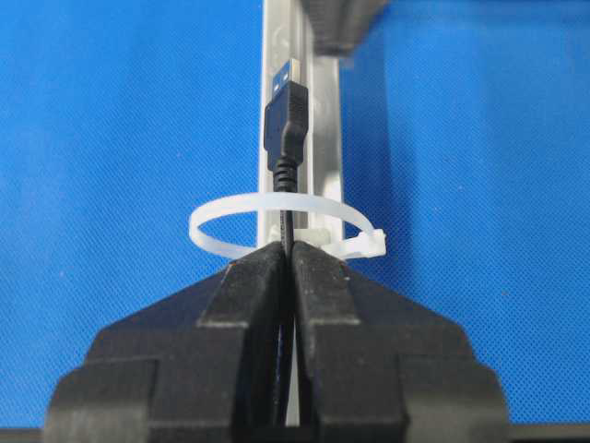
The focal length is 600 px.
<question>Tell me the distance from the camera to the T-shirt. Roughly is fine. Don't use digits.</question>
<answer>Can't see any T-shirt.</answer>
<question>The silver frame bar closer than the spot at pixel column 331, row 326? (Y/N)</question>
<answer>N.</answer>
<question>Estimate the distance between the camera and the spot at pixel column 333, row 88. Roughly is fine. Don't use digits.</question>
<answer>Nine inches.</answer>
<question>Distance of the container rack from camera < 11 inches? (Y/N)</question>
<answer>Not visible.</answer>
